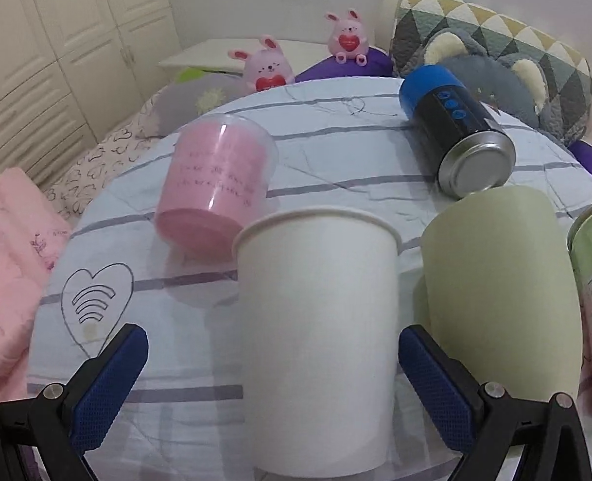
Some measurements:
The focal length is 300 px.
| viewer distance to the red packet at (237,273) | Not in frame |
| measured depth of the pale green cup at (500,294) | 9 cm |
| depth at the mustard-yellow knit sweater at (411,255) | Mustard-yellow knit sweater not visible |
| pixel of the pink cup | (214,189) |
| pixel of the white paper cup | (318,342) |
